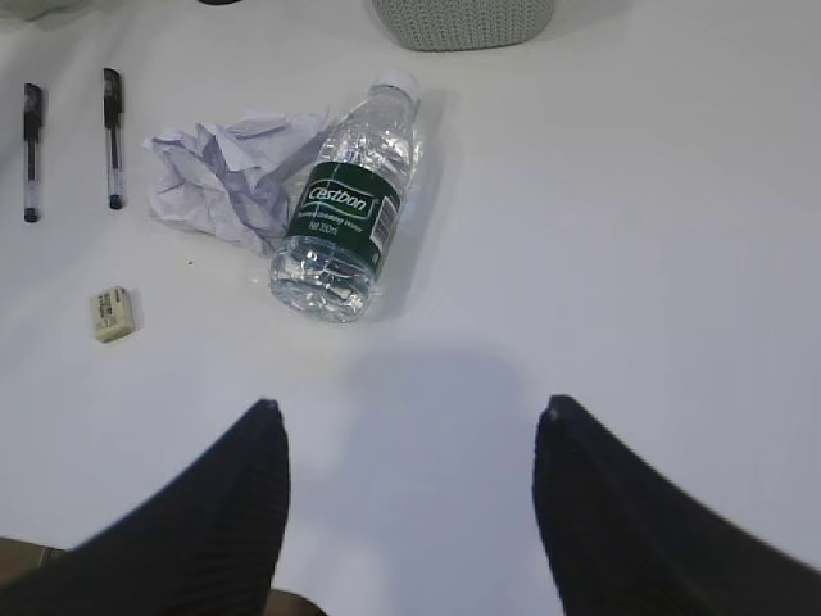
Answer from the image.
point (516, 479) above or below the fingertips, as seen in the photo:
Below.
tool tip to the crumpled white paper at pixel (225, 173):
277 mm.
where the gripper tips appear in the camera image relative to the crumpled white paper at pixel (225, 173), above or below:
Below.
